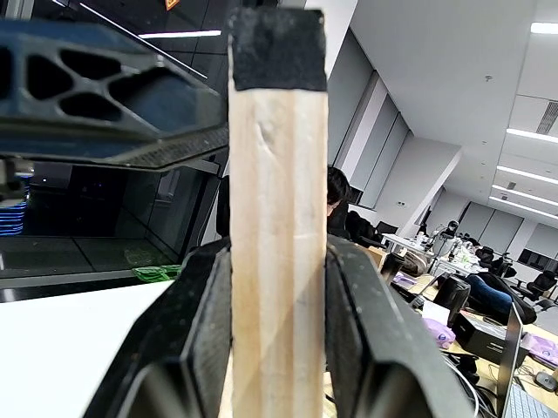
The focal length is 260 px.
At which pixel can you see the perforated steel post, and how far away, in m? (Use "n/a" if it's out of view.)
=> n/a
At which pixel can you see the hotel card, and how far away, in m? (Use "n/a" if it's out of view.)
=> n/a
